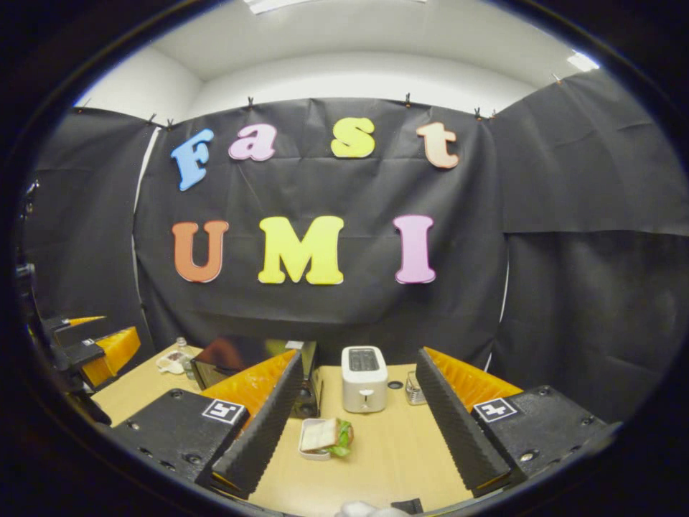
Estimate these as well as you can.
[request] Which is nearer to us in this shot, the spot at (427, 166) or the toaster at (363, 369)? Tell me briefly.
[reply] The toaster at (363, 369) is nearer the lens.
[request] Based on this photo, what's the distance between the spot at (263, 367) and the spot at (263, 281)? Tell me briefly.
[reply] Estimated: 865 millimeters.
